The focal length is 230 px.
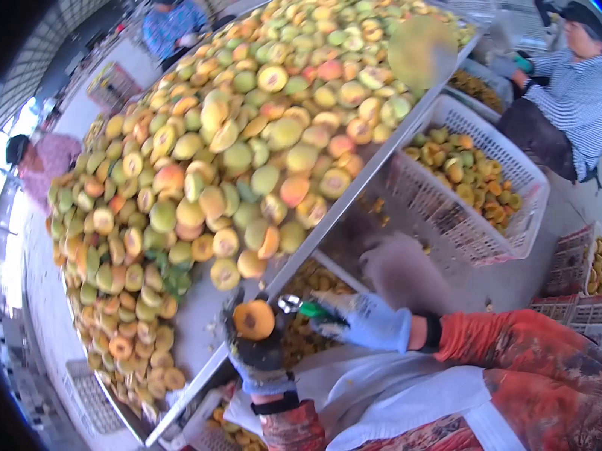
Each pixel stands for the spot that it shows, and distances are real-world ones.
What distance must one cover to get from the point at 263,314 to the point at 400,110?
48.8 cm

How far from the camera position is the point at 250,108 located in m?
0.468

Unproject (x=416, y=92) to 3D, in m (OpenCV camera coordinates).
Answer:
(0.288, -0.350, 0.471)

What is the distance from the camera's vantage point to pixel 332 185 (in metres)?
0.456

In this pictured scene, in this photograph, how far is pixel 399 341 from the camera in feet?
0.808

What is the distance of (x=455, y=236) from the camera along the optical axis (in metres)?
0.696

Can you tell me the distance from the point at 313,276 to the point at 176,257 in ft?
1.192

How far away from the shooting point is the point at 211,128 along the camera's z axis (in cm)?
42.7

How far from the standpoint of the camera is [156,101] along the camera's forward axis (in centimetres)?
47.8

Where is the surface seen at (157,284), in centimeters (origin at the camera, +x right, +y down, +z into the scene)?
(-34.1, 13.4, 45.3)

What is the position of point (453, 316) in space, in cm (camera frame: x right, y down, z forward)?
(20.5, 12.4, 24.6)

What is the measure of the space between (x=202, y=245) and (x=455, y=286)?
3.034 ft

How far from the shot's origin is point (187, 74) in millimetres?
550

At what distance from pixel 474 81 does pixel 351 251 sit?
3.377ft

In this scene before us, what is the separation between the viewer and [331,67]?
489 mm

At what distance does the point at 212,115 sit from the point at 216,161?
0.347ft

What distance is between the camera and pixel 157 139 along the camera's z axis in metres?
0.428

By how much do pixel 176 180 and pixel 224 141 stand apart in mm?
130
